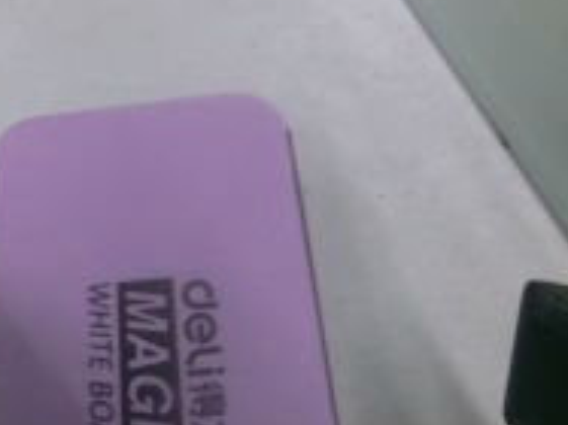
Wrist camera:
need distance the spot at (129, 362) to the purple eraser at (168, 371)
[cm] Digits only. 0.6
Of the spot at (214, 232) and the spot at (542, 22), which one is farther from the camera? spot at (542, 22)
i need the depth for the purple eraser at (168, 371)
[cm] Digits only. 9.1
